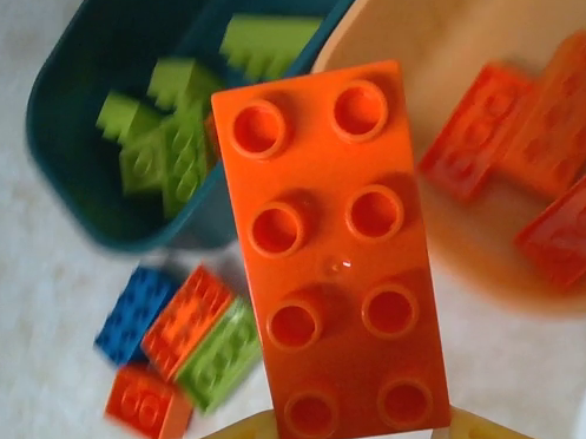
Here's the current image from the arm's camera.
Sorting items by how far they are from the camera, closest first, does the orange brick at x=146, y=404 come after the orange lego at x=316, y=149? Yes.
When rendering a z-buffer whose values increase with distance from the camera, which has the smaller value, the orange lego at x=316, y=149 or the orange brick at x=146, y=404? The orange lego.
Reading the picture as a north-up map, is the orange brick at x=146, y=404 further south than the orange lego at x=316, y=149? Yes.
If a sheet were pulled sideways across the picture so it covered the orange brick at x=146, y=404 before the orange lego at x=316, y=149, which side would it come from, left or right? Left.
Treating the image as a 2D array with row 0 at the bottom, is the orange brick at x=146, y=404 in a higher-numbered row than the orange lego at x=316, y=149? No.
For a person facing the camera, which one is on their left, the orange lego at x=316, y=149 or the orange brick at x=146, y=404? The orange lego.
